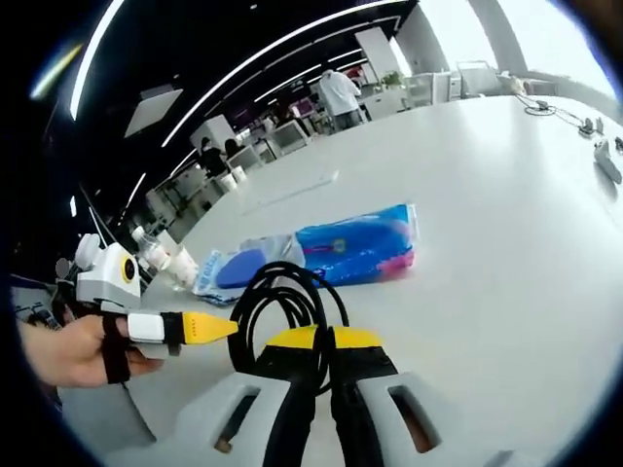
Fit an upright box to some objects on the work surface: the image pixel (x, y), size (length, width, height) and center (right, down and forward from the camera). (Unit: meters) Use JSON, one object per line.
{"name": "blue plastic package", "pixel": [380, 245], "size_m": [0.131, 0.062, 0.037], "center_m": [0.047, 0.015, 0.211]}

